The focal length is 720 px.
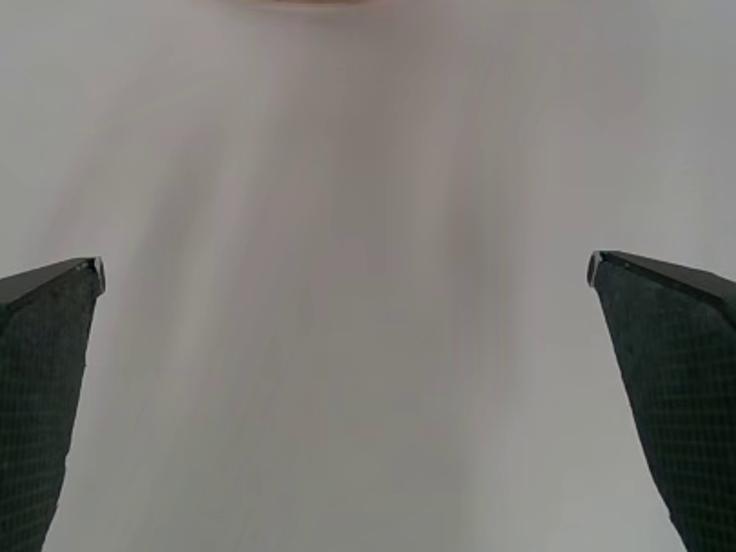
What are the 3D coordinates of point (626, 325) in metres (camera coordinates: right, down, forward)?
(0.034, 0.006, 0.098)

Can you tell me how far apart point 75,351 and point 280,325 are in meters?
0.107

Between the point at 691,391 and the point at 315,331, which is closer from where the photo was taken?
the point at 691,391

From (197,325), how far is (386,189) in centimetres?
7.5

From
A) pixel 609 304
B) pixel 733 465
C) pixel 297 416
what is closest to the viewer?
pixel 733 465

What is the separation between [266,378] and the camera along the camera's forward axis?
186 millimetres

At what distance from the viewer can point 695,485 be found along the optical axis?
8.1cm

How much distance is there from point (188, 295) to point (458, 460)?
0.279 feet

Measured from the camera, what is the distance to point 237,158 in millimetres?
229

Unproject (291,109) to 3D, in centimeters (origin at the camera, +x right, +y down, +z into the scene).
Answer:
(-2.7, -5.8, 24.6)

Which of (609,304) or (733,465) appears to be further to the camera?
(609,304)

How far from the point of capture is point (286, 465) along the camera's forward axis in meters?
0.171

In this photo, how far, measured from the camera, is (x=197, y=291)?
0.653 ft

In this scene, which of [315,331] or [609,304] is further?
[315,331]

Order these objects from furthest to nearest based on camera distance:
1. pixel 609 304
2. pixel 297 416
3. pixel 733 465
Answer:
pixel 297 416, pixel 609 304, pixel 733 465

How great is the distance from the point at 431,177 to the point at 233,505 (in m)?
0.121

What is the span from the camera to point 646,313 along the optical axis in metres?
0.092

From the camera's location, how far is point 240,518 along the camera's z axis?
160mm

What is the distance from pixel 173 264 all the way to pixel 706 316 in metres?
0.155

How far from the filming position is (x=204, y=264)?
205 mm

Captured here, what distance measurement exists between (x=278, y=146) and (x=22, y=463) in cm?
17.4

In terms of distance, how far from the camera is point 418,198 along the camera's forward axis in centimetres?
22.6

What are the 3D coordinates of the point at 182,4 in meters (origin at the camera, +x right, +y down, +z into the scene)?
(-0.074, -0.109, 0.275)
